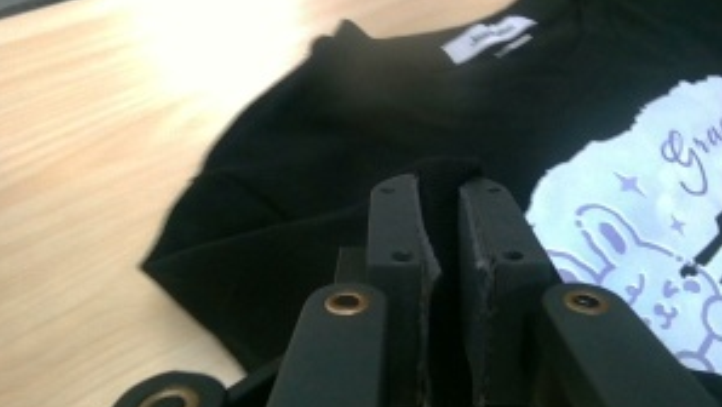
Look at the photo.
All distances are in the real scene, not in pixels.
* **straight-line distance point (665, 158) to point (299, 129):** 6.4 in
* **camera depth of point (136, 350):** 6.9 in
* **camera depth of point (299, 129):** 8.7 in
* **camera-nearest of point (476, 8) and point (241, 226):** point (241, 226)
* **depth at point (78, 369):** 6.7 in
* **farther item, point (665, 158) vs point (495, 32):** point (495, 32)
